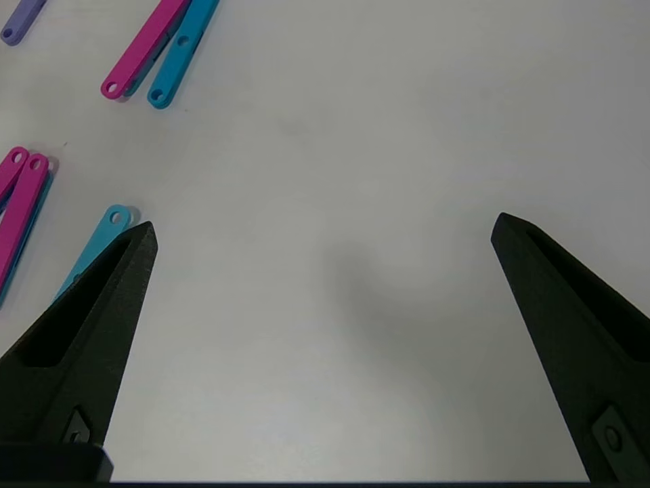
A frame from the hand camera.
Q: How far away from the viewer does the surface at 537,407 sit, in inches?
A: 9.7 in
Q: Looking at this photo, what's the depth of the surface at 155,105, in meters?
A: 0.330 m
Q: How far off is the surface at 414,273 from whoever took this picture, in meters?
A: 0.276 m
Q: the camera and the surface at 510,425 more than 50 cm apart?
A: No
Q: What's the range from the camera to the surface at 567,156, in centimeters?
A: 28.6 cm
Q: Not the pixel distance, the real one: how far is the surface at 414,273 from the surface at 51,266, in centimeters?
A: 26.0 cm
